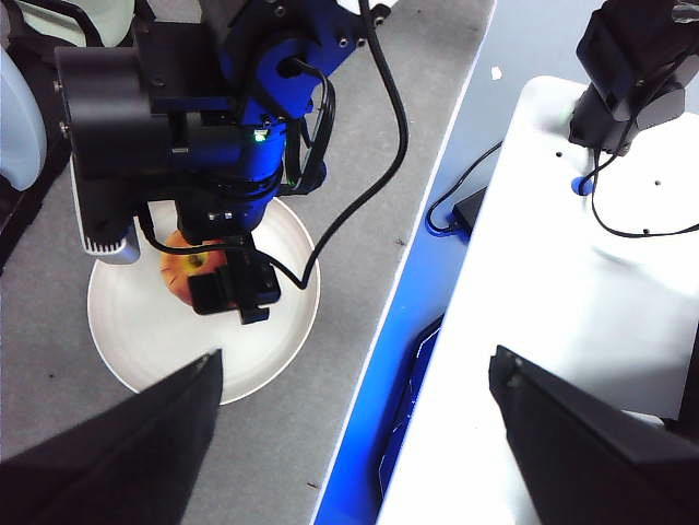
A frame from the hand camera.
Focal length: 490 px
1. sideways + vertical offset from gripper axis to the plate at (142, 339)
Go 18.6 cm left and 14.1 cm down.
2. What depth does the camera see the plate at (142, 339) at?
Depth: 43.1 cm.
